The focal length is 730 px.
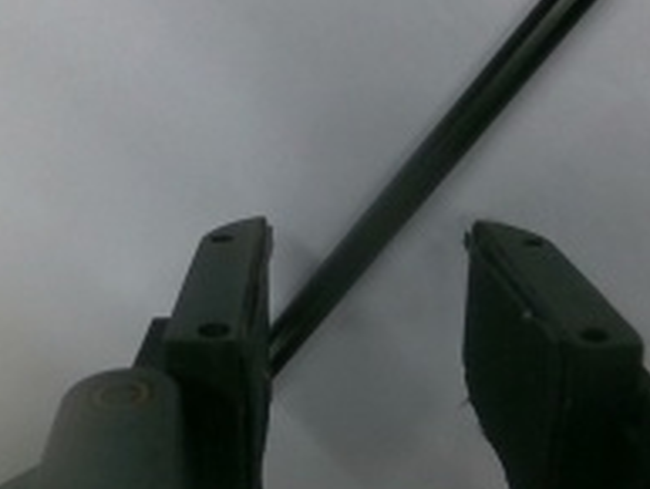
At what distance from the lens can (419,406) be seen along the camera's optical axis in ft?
0.394

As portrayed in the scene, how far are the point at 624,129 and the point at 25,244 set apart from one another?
9.8 cm

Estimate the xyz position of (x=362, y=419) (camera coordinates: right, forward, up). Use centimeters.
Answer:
(0.6, 12.2, -2.9)

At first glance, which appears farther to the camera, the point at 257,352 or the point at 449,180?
the point at 449,180

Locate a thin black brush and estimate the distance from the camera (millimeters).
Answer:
(503, 69), 104 millimeters

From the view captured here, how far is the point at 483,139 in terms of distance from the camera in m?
0.108

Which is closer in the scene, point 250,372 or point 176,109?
point 250,372

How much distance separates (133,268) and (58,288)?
0.015m

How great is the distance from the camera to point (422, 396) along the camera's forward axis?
0.392 feet

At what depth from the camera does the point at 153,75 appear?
11.5cm

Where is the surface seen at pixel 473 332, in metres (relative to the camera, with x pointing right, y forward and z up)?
(0.018, 0.091, -0.011)

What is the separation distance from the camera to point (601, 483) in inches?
2.81

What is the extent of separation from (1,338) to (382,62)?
8.4 cm

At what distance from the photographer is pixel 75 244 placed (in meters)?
0.124

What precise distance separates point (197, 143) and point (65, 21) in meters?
0.029

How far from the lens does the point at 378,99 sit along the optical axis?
10.9cm

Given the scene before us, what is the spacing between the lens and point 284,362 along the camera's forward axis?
0.398ft
